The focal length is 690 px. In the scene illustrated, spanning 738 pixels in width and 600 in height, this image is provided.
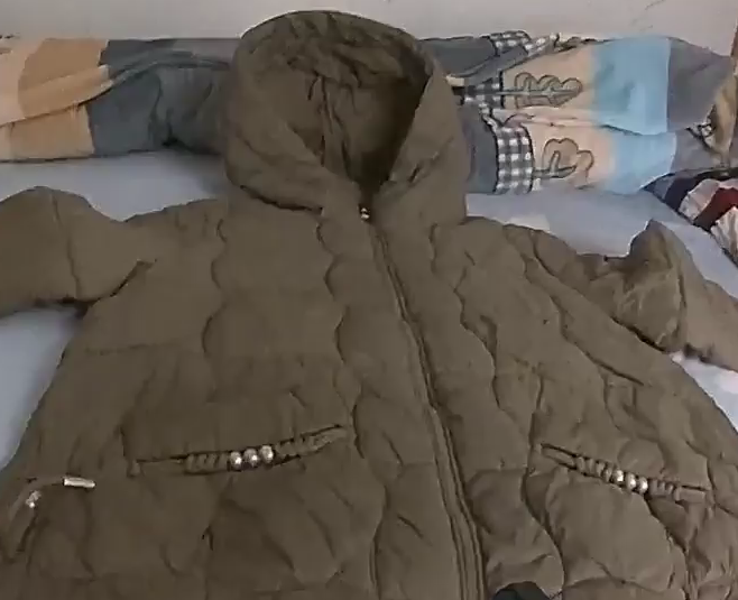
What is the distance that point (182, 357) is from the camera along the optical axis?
18.73 inches

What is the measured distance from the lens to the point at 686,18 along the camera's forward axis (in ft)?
4.419

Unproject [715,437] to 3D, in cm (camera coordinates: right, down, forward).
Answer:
(28.4, 9.8, 49.8)

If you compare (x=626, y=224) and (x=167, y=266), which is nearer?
(x=167, y=266)

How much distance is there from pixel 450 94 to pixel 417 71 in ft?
0.148

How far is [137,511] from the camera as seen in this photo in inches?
14.06

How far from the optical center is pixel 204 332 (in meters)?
0.506

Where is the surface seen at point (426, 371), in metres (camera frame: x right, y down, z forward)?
(0.044, 0.053, 0.516)

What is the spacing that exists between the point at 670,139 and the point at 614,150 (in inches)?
4.13

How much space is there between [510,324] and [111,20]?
103.7 cm

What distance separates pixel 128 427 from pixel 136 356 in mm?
75

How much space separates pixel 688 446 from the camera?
486 mm

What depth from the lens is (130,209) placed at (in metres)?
0.750

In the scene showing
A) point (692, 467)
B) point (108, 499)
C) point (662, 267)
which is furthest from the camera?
point (662, 267)

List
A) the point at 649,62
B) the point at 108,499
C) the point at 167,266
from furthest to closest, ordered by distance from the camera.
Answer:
the point at 649,62 → the point at 167,266 → the point at 108,499

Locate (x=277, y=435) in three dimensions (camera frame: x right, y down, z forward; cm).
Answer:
(-5.7, 8.6, 42.9)

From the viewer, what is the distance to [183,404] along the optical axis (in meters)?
0.436

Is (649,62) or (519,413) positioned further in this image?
(649,62)

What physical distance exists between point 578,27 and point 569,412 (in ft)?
3.645

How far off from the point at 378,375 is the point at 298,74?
440 millimetres

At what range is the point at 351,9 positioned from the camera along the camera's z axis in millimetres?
1276

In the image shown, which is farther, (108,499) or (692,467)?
(692,467)

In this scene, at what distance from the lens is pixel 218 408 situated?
0.440 m
